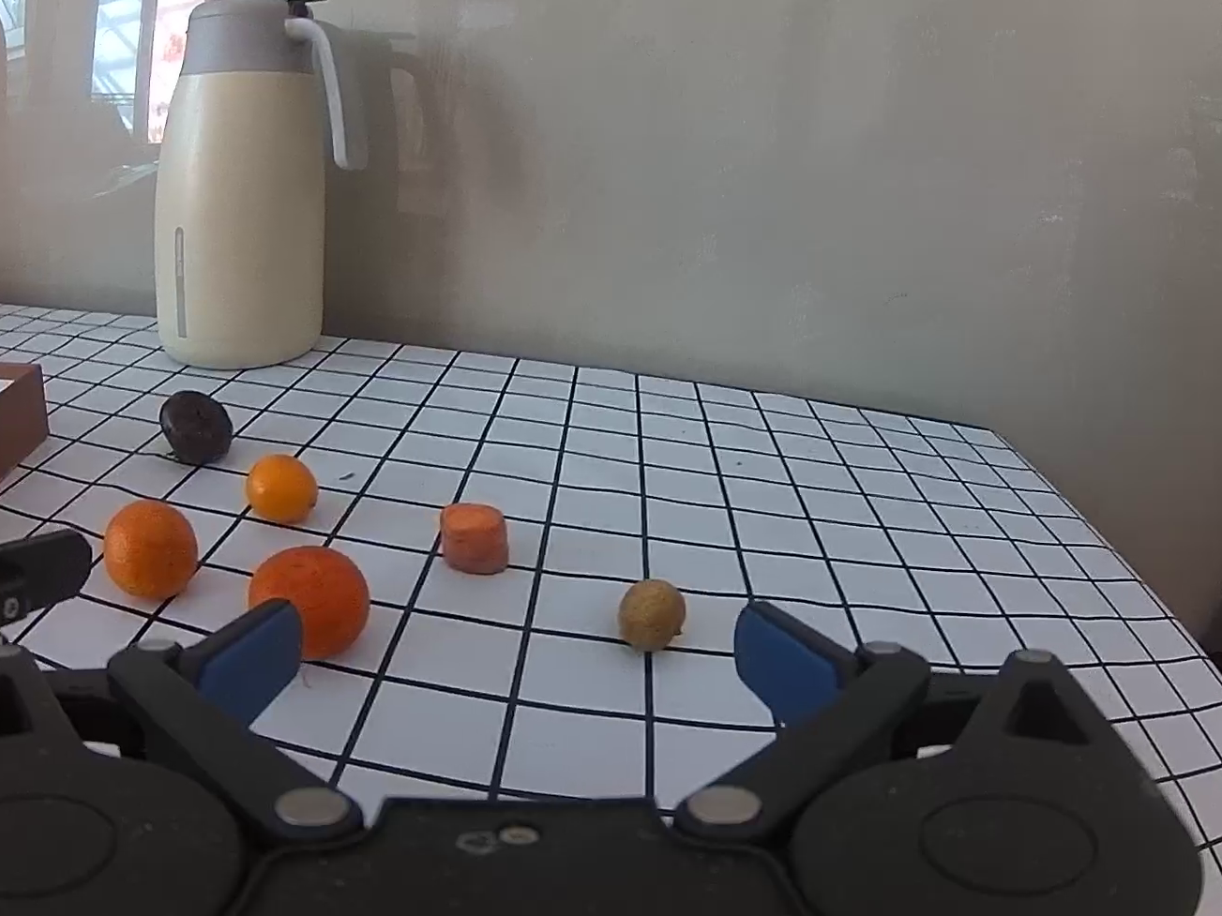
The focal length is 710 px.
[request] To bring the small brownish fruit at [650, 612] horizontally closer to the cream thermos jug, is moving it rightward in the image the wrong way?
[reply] yes
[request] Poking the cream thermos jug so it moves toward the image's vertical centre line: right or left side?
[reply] left
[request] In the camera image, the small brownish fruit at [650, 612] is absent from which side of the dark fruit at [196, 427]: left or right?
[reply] left
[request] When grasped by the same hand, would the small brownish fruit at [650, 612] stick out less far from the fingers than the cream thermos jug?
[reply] yes
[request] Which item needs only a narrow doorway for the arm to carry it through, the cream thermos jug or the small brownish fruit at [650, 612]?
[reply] the small brownish fruit
